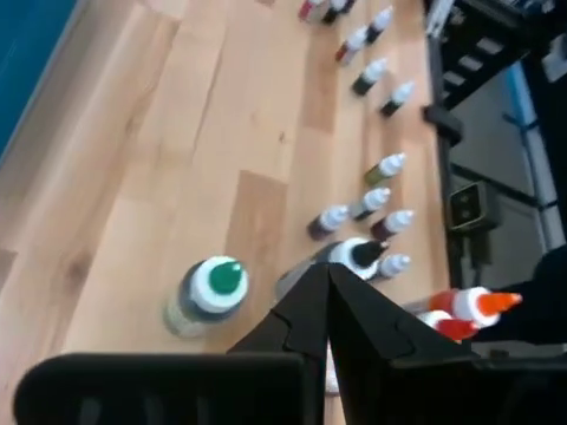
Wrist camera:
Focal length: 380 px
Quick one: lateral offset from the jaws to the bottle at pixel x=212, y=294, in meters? Left 0.052 m
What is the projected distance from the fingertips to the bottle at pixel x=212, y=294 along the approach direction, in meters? 0.073 m
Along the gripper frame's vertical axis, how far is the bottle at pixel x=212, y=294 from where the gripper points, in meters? Down 0.049 m
